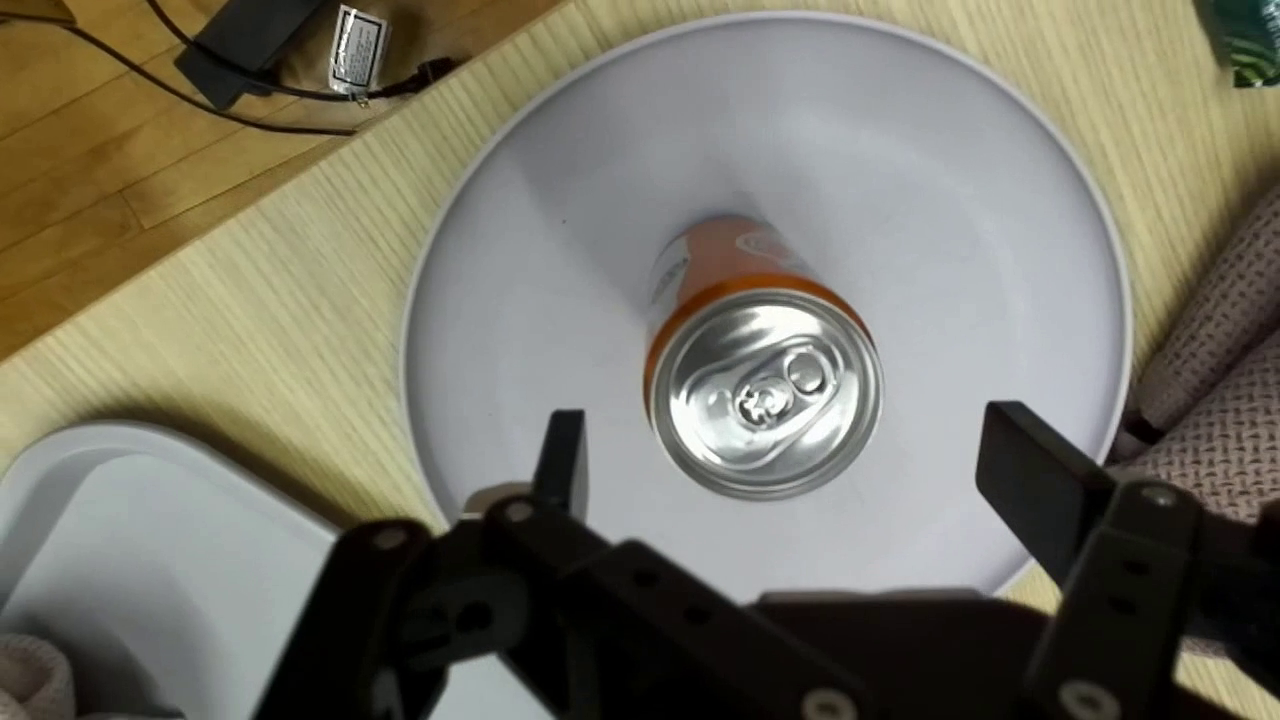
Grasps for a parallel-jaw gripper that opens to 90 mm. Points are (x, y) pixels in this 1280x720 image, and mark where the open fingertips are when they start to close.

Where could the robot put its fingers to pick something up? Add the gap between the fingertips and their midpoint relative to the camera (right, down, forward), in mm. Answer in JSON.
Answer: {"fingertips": [[613, 402], [886, 306]], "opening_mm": 77, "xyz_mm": [27, 1, 196]}

